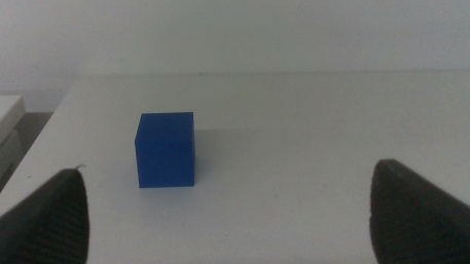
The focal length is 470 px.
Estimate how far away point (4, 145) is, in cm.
54.5
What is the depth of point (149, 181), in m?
0.423
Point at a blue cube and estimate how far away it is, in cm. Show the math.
Position in the image: (167, 149)
Edge pixels: (165, 113), (165, 187)
Size in pixels = 187 - 113 = 74 px
Real size ≈ 6.9 cm
Depth = focal length × real size / size in pixels = 470 × 6.9 / 74 = 43.8 cm
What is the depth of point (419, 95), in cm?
57.9
